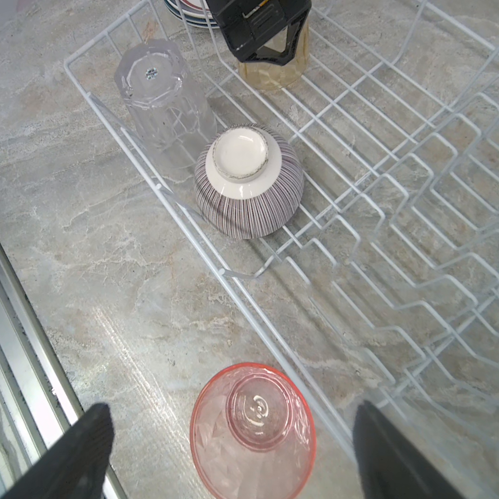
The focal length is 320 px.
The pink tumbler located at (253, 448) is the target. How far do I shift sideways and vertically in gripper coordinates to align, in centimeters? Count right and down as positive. 2, 20
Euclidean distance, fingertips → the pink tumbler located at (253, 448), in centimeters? 23
